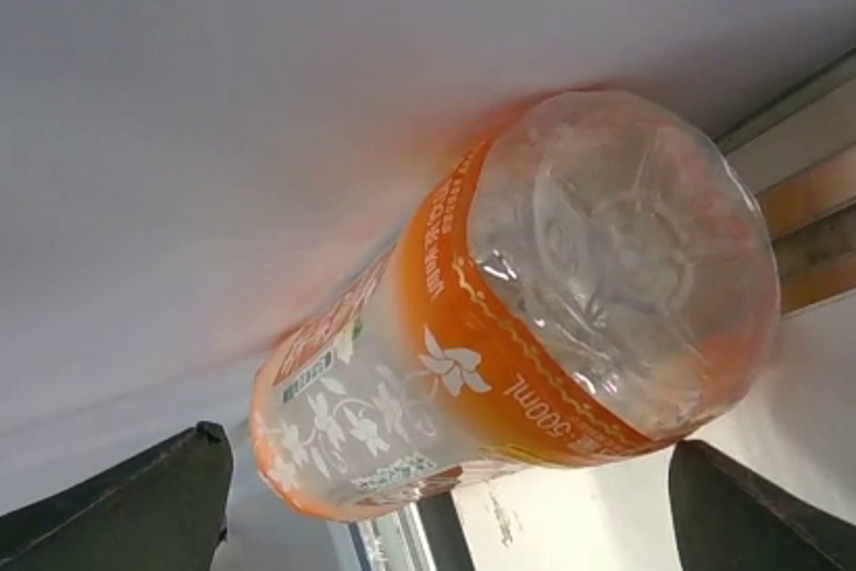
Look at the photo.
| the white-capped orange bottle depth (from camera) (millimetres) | 128 |
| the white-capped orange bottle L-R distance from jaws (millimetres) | right by 20 |
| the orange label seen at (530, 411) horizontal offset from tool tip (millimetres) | right by 15 |
